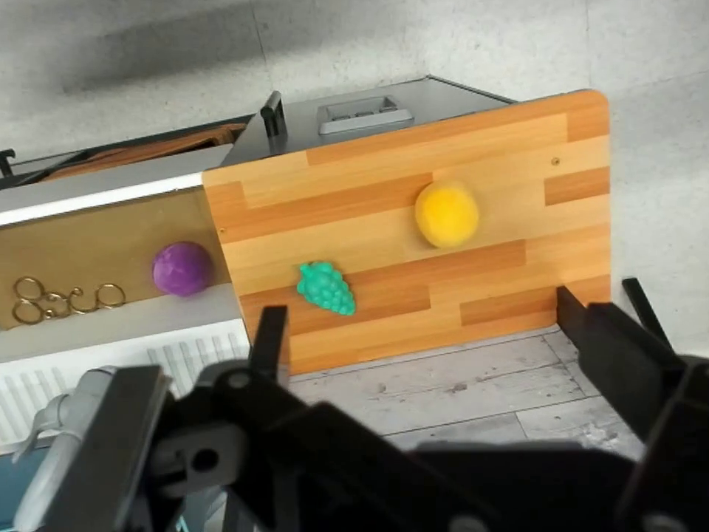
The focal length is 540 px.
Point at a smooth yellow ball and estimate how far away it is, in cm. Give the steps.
Pixel: (444, 209)
Opposite edges: (435, 183), (458, 245)
Size in the image = sqrt((458 - 435)**2 + (245 - 183)**2) = 66 px
Physical size ~ 6.3 cm
Distance = focal length * physical size / size in the image = 540 * 6.3 / 66 = 51.5 cm
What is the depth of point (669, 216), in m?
1.163
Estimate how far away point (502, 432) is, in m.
0.484
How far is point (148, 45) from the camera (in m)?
0.997
